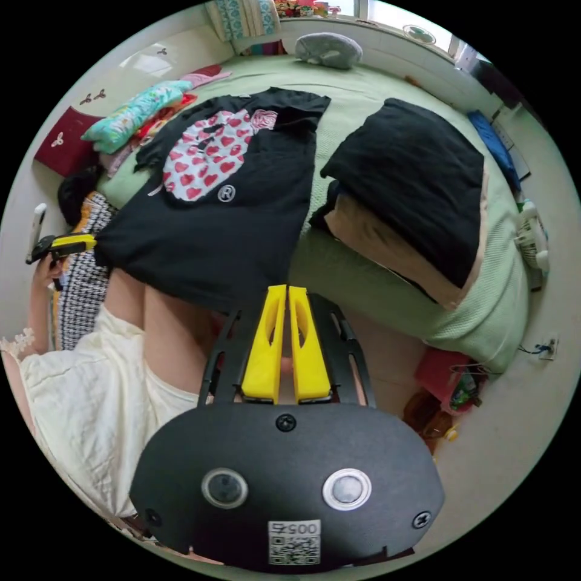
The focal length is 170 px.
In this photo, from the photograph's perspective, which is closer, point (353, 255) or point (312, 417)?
point (312, 417)

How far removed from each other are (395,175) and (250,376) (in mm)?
247

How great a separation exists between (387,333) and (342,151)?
2.437 feet

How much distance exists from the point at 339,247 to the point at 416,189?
0.150 metres

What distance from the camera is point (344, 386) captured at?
6.0 centimetres

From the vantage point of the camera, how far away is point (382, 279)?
10.65 inches

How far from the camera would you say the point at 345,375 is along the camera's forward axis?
0.064m

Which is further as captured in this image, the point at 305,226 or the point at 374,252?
the point at 305,226

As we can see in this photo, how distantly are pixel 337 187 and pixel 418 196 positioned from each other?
12.2 cm

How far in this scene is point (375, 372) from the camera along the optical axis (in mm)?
683

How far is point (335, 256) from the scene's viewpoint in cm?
28.0

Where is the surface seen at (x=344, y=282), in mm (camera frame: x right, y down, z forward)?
(96, -22, 299)

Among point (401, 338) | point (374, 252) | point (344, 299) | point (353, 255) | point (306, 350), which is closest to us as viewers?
point (306, 350)

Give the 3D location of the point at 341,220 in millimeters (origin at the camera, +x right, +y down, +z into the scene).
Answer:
(68, -102, 216)

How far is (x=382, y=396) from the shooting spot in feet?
2.195

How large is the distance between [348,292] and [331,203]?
0.535 feet

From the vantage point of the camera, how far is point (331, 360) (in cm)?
7.0

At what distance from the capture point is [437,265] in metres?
0.176

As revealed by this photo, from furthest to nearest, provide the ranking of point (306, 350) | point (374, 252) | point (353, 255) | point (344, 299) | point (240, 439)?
point (344, 299), point (353, 255), point (374, 252), point (306, 350), point (240, 439)

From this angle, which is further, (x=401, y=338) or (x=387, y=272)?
(x=401, y=338)

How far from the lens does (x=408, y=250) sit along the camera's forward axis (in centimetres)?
20.1

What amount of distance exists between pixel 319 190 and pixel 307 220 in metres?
0.071

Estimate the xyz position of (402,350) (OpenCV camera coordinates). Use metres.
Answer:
(0.532, 0.270, 0.682)
